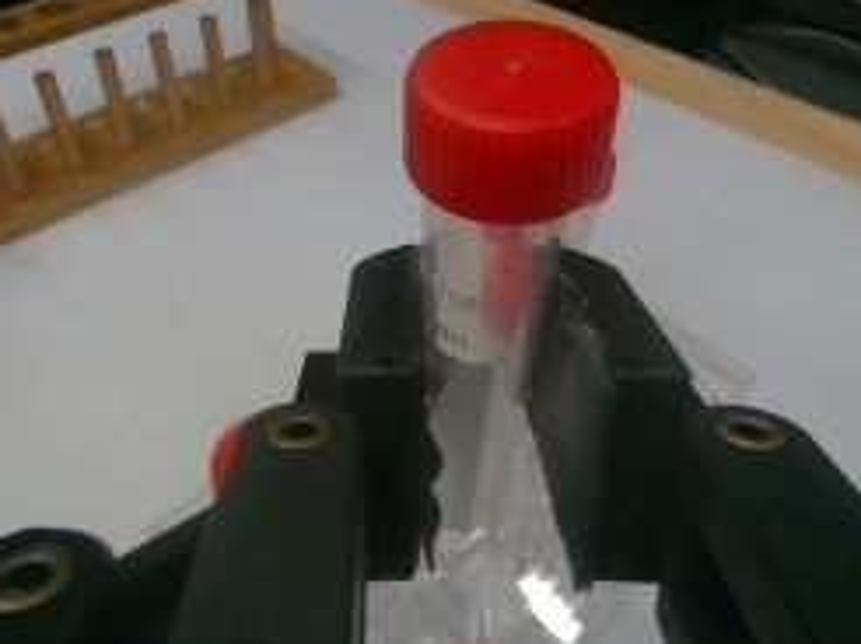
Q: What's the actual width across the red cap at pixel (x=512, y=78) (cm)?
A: about 1.6cm
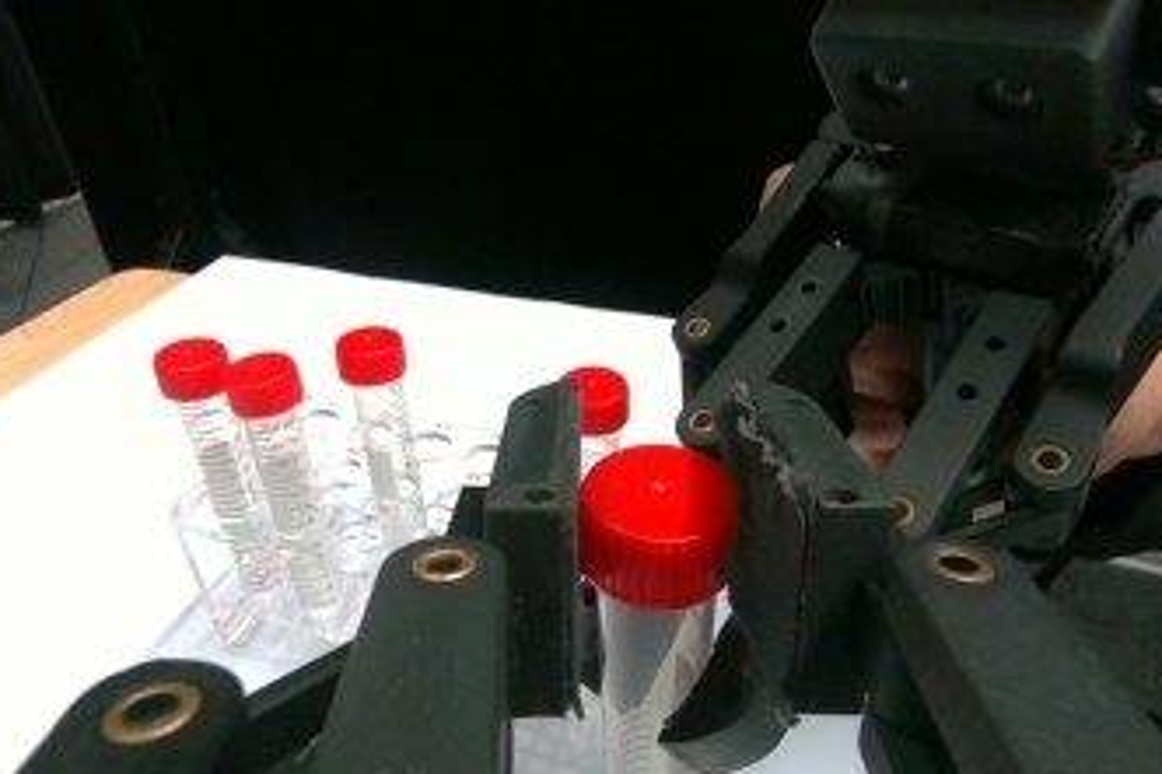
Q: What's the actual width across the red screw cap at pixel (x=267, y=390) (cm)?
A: about 2.0cm
